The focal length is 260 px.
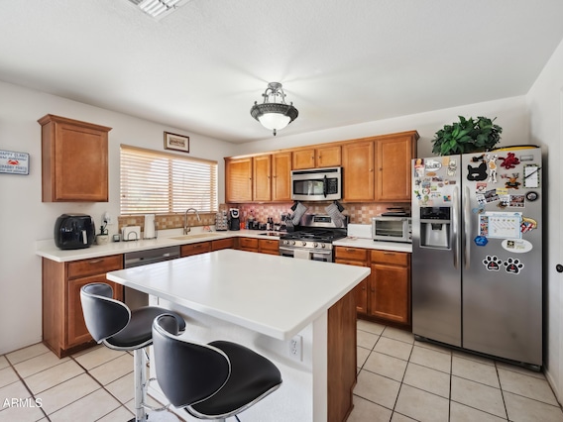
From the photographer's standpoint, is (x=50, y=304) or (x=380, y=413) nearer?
(x=380, y=413)

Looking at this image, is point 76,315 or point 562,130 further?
point 76,315

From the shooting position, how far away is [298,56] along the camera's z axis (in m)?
2.06

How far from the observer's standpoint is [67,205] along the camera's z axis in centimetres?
295

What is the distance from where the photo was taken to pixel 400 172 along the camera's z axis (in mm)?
3102

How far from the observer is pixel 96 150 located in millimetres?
2904

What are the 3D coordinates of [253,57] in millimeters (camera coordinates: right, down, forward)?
(-222, -1228, 2087)

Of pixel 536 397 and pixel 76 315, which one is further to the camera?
pixel 76 315

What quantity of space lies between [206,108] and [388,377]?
3366mm

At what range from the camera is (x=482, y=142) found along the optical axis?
239cm

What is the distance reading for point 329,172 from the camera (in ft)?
12.0

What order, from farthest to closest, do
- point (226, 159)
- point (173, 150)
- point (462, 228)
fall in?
point (226, 159), point (173, 150), point (462, 228)

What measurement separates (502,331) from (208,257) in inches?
103

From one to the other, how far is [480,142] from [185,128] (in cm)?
381

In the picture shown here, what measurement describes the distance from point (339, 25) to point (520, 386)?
9.79 ft

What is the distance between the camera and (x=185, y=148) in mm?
4194

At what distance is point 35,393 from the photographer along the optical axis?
6.57 ft

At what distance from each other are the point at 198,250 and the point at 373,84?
2948 mm

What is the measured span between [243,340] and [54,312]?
2.31 metres

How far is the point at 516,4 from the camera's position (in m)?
1.49

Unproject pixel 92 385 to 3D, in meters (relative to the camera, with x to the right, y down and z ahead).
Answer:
(-1.48, 1.38, 2.08)

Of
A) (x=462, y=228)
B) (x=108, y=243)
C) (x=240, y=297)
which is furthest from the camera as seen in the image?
(x=108, y=243)

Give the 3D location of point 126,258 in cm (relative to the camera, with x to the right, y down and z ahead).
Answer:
(-166, 51, 284)
